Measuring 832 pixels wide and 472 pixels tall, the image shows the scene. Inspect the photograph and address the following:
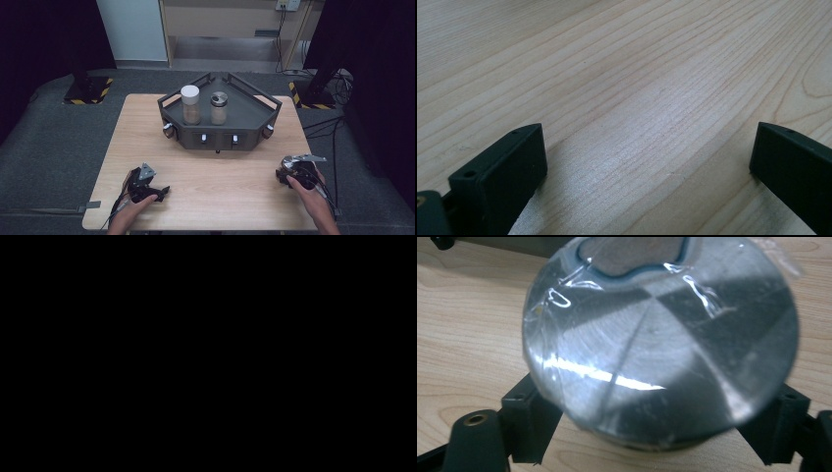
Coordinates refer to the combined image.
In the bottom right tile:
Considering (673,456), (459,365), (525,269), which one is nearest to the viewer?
(673,456)

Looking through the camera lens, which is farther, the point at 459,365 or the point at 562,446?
the point at 459,365

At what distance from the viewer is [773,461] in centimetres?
6.9

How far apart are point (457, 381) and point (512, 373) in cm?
4.0

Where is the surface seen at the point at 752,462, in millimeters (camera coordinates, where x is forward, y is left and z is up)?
(115, -69, -59)

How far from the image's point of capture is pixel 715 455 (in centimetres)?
11.7

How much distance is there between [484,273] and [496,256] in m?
0.022

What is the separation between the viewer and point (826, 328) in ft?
0.476

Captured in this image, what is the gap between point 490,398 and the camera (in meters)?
0.141

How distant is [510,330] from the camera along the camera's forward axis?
0.162 m

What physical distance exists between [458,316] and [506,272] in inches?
2.12

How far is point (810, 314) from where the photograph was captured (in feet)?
0.492

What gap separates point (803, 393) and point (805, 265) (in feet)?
0.355

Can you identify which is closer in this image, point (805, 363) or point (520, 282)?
point (805, 363)

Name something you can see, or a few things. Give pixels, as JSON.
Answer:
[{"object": "metal-lidded jar", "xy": [662, 349]}]

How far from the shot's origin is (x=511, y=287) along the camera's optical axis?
0.589 ft

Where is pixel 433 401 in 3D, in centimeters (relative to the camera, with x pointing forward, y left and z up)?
(14.3, 12.8, -3.1)

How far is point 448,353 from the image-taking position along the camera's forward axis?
0.515 ft
